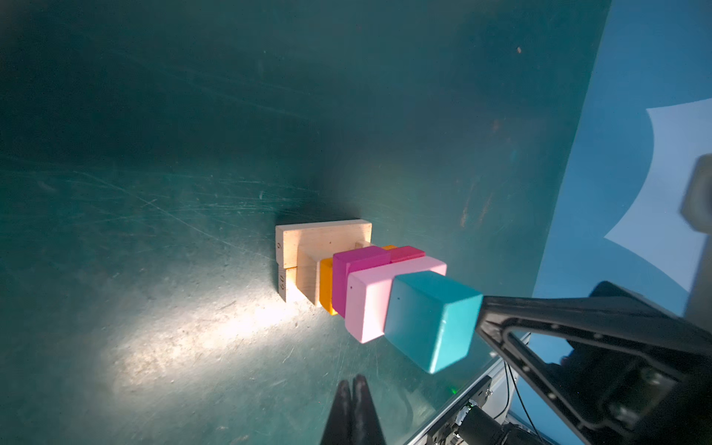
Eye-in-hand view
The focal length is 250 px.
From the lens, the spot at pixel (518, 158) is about 34.7 cm away.
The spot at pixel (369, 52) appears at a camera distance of 17.3 cm.
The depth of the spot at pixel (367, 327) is 11.5 cm.
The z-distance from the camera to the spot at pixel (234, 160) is 14.2 cm.
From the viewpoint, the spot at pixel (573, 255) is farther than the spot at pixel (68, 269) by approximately 40.3 cm.
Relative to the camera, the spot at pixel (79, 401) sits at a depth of 13.0 cm.
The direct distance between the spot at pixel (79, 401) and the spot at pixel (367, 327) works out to 15.6 cm.
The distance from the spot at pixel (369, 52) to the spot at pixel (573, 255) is 58.4 cm.
